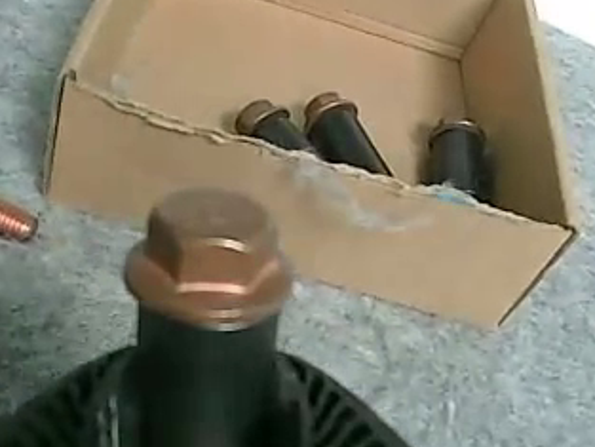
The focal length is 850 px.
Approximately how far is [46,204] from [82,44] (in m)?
0.053

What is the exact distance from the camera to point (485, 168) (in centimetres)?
30.8

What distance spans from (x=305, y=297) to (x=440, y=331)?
1.74 inches

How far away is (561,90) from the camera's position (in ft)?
1.307

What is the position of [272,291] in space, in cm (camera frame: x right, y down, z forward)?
(-0.3, 0.9, 10.6)

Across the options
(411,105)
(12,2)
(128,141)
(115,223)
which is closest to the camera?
(128,141)

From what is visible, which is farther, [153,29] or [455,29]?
[455,29]

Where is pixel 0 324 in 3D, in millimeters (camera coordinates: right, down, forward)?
(-78, 27, 223)

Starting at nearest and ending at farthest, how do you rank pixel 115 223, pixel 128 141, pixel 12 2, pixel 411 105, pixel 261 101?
pixel 128 141 → pixel 115 223 → pixel 261 101 → pixel 12 2 → pixel 411 105

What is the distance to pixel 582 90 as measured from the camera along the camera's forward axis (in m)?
0.404

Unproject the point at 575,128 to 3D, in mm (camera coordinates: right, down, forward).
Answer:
(120, -41, 380)

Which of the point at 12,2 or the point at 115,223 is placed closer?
the point at 115,223

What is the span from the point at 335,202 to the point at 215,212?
137 mm

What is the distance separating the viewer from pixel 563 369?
27.8cm

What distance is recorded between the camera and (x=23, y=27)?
0.310 m

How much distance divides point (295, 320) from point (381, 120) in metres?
0.111

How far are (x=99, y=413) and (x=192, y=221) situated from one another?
0.028 metres

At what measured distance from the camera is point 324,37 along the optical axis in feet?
1.198

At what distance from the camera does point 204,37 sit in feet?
1.110

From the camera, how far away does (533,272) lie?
258mm

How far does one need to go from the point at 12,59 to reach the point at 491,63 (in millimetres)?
185

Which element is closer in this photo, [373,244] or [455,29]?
[373,244]

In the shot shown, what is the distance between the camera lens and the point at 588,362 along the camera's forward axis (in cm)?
28.3
